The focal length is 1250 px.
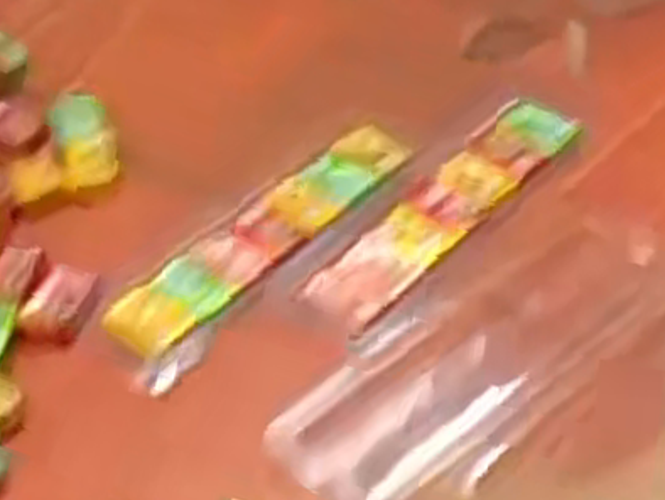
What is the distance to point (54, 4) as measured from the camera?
0.528 m

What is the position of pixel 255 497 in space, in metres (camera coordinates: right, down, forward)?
(-0.021, 0.069, 0.348)

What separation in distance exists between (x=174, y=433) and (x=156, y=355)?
0.027 metres

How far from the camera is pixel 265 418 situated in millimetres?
362

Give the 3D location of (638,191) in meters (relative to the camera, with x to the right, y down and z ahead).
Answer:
(0.104, -0.020, 0.420)

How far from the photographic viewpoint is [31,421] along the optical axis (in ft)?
1.198

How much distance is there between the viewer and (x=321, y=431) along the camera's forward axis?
1.167 feet

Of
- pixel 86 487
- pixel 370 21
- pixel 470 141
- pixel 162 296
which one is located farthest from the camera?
pixel 370 21

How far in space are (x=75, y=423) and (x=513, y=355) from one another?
0.428ft

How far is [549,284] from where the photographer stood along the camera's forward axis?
389 mm

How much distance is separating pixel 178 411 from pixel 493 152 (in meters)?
0.144

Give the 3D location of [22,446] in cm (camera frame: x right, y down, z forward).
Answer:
(-8.8, 5.6, 35.9)

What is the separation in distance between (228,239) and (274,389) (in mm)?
62

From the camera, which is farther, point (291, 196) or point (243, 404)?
point (291, 196)

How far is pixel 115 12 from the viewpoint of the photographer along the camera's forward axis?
1.713 ft

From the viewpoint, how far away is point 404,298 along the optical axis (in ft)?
1.281

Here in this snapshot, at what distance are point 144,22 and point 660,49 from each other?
210mm

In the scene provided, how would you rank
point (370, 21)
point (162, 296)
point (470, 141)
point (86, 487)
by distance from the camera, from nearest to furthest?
1. point (86, 487)
2. point (162, 296)
3. point (470, 141)
4. point (370, 21)

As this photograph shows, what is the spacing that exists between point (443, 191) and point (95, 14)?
189 millimetres

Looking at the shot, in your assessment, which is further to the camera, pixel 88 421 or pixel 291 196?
pixel 291 196

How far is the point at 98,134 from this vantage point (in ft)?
1.471

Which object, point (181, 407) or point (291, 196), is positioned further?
point (291, 196)

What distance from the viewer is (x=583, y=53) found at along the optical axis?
0.482m
